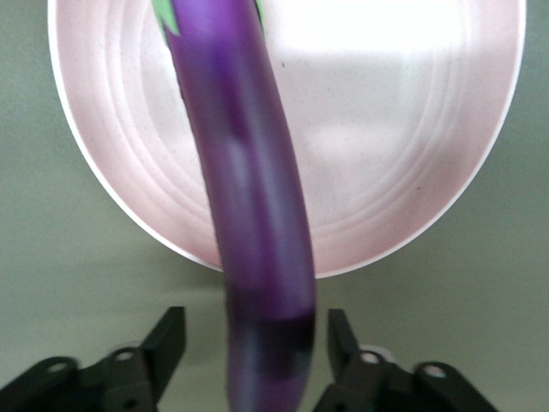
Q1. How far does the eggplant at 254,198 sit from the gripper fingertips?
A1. 7.5 cm

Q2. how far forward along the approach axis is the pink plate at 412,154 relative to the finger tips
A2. 2.0 cm

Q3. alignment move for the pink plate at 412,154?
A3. right: 8.2 cm, up: 9.0 cm

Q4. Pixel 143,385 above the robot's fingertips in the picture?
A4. no

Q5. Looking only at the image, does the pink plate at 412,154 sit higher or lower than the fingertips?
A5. higher

